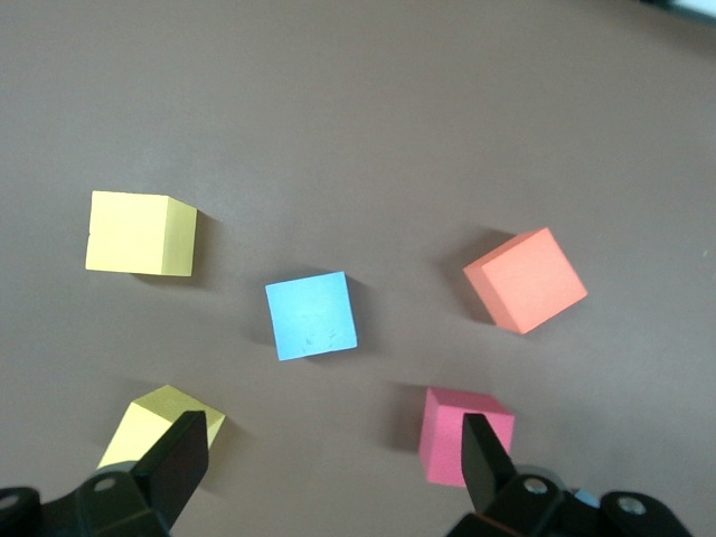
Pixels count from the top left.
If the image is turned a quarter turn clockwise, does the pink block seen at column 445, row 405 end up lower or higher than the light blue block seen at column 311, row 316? lower
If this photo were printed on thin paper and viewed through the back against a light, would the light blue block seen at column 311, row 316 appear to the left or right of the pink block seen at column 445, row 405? right
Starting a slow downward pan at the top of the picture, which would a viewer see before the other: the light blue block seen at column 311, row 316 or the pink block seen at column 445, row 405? the light blue block
